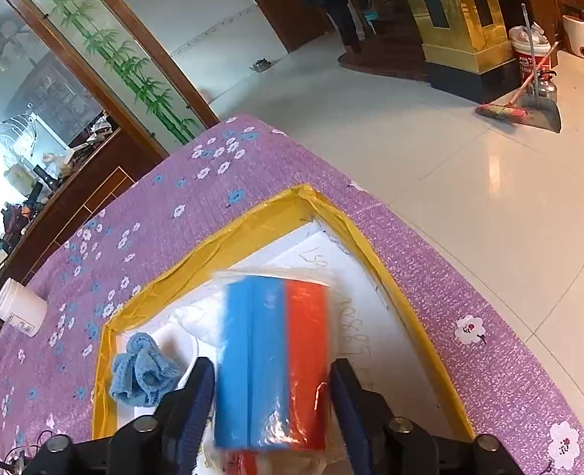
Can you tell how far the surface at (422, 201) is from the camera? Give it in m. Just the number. 1.223
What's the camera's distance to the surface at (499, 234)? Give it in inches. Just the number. 37.6
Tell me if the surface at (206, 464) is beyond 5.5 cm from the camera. Yes.
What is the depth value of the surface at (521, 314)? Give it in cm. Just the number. 74.6
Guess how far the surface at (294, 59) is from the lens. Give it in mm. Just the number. 3743
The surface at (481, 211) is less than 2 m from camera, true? Yes.
